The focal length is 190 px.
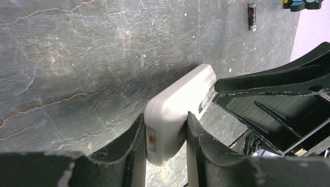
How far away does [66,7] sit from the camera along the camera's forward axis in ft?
0.354

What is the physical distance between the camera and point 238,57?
0.988 ft

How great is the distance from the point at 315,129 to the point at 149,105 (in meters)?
0.143

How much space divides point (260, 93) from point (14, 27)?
17.6 centimetres

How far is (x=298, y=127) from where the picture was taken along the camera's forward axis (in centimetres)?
16.8

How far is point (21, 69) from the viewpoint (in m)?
0.099

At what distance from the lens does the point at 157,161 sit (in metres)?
0.126

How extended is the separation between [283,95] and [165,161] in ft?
0.375

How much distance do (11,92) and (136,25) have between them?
0.090 m

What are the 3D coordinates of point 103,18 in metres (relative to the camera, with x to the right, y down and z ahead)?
(-0.040, -0.049, 0.125)

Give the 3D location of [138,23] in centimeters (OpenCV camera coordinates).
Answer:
(-2.0, -5.3, 14.6)

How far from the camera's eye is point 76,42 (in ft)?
0.381

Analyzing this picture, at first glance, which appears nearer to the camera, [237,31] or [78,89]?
[78,89]

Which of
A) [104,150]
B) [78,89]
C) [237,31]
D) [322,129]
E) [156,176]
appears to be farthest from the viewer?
[237,31]

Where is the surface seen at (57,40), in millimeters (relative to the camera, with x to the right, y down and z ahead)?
(-61, -30, 108)

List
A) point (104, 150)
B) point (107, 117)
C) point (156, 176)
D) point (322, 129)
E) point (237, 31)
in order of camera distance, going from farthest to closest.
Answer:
1. point (237, 31)
2. point (156, 176)
3. point (322, 129)
4. point (107, 117)
5. point (104, 150)

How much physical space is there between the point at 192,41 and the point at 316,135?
0.482 feet

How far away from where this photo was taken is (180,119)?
0.126m

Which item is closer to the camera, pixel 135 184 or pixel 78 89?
pixel 135 184

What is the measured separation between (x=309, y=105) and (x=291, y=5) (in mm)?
351

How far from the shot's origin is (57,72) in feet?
0.366

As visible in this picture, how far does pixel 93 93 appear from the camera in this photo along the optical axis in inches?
5.18

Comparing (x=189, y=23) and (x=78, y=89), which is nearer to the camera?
(x=78, y=89)
